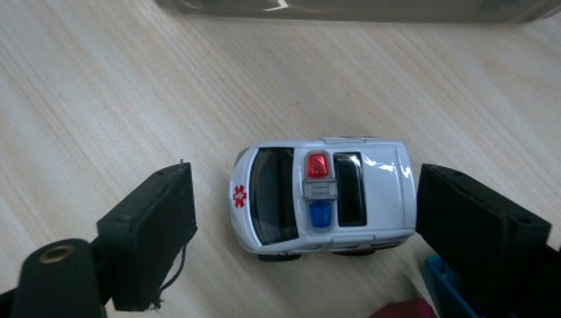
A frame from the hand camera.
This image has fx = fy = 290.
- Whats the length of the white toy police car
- 2.3 inches
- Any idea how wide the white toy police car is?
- 1.4 inches
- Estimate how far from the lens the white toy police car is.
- 3.3 inches
